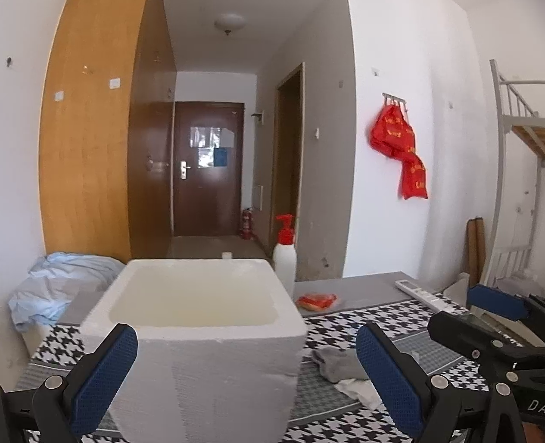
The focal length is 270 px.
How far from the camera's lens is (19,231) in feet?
2.92

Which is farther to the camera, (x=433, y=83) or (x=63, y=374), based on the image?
(x=433, y=83)

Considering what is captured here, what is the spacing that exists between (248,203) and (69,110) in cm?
310.7

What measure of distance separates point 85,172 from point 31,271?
631 mm

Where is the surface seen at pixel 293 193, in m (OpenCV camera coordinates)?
(0.223, -0.302, 2.829)

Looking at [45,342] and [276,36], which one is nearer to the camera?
[45,342]

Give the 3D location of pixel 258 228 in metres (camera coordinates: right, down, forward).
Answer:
(-0.194, 0.098, 3.641)

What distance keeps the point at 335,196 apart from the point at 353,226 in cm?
25.4

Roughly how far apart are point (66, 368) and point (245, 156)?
3.84 m

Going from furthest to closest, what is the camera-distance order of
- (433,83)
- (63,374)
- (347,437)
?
(433,83), (63,374), (347,437)

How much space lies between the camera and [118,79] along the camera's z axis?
1123 millimetres

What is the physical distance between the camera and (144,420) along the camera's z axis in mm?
170

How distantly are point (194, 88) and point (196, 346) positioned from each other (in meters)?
4.08

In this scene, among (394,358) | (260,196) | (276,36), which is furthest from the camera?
(260,196)

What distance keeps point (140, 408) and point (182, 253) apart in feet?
10.16

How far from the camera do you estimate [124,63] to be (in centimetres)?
111.3

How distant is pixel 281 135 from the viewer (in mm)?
2851

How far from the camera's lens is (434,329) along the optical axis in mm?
125

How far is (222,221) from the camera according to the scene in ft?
13.07

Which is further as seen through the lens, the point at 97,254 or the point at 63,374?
the point at 97,254

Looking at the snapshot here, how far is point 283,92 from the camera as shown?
272.2 centimetres

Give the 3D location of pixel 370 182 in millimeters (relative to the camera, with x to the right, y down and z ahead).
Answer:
(600, -245, 1541)

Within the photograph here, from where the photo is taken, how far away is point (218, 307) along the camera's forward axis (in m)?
0.33
